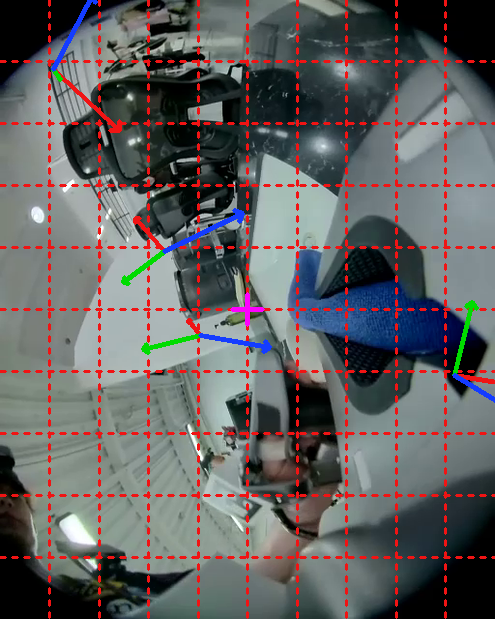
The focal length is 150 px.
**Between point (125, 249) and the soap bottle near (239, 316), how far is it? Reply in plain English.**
Straight line: 143.7 inches.

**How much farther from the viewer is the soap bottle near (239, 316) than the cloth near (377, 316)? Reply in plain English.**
Around 25.8 inches deeper.

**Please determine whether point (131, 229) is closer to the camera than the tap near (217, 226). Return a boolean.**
false

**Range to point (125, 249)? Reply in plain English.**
Depth: 104.6 inches.

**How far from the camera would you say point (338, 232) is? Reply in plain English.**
It's roughly 2.6 inches from the lens.

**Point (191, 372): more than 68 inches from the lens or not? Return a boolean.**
true

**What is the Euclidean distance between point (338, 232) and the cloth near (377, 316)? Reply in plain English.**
I'd say 2.0 inches.

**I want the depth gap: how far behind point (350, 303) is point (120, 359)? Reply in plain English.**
Close to 38.8 inches.

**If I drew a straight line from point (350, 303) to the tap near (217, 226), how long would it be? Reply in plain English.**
I'd say 16.3 inches.

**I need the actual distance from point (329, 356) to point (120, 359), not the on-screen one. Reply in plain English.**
Best guess: 63.6 inches.

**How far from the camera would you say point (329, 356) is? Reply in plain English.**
Around 3.3 inches.

